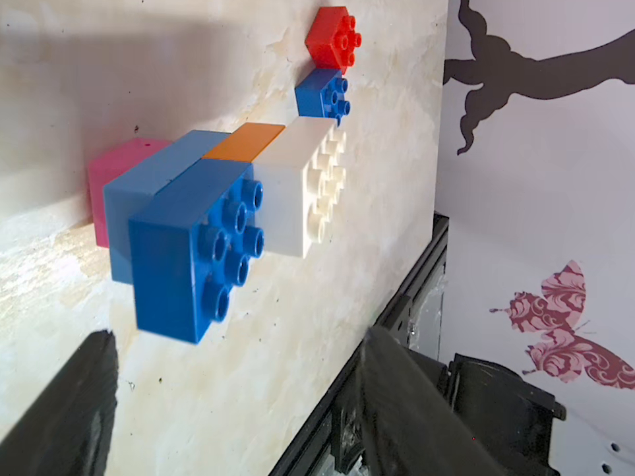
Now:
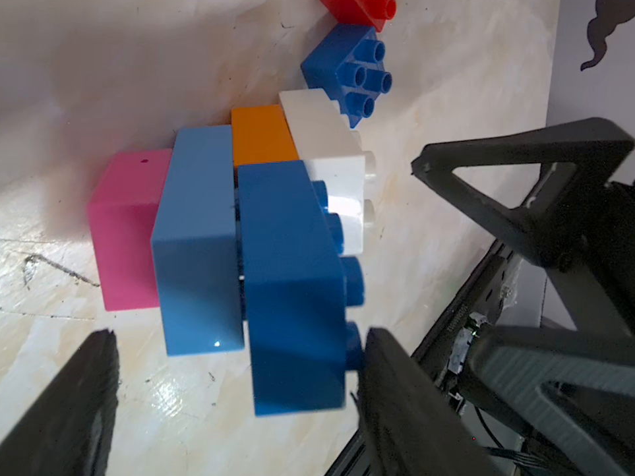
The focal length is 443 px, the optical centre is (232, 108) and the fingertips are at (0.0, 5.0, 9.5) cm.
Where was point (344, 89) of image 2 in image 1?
[324, 107]
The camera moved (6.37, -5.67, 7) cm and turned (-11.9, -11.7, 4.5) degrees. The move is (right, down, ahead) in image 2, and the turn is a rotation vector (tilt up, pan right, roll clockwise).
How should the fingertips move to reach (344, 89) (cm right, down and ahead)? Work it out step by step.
In image 1: (324, 107)
Lens distortion: small
With the camera's turn undone = (324, 107) rotated by (11.9, 11.7, -4.5) degrees = (424, -2)
Disparity in y = -2 − 89 = -91 px
Pixels from centre = -2 − 108 = -110 px
Depth = (focal length × move down − pixels from centre × move ahead) ÷ disparity = (443 × (-5.67) − (-110) × 7) ÷ (-91) = (-2511.81 − (-770)) ÷ (-91) = -1741.81 ÷ (-91) = 19.1 cm
Right of the camera = (x − centre x) × depth ÷ focal length = (344 − 232) × 19.1 ÷ 443 = 4.8 cm
Down from the camera = (y − centre y) × depth ÷ focal length = (89 − 108) × 19.1 ÷ 443 = -0.8 cm
From the fingertips = (right, down, depth) − fingertips = (4.8, -0.8, 19.1) − (0.0, 5.0, 9.5) = (4.8, -5.8, 9.6) cm
Between the fingers? no
